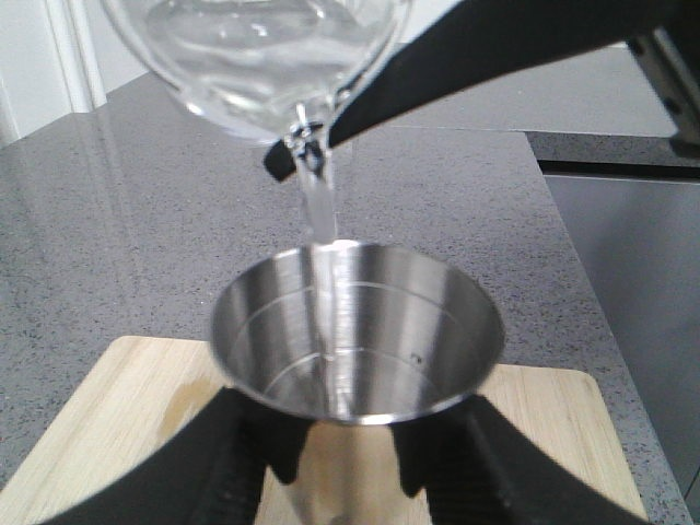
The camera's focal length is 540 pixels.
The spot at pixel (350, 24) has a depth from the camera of 3.5 inches.
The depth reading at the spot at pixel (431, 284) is 4.0 inches.
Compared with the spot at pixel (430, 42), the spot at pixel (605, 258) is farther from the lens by 26.8 inches.
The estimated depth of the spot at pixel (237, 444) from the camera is 3.2 inches.
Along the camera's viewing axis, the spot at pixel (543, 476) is 2.9 inches out.
